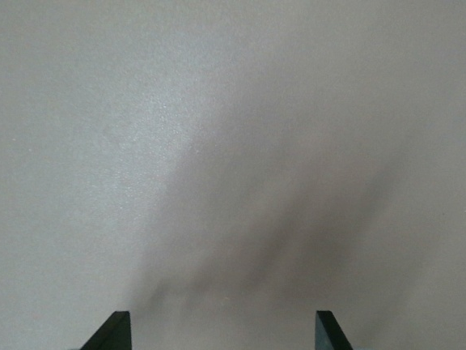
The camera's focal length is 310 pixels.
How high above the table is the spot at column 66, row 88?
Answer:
~0.000 metres
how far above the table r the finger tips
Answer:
~0.026 metres
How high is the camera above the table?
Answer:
~0.184 metres
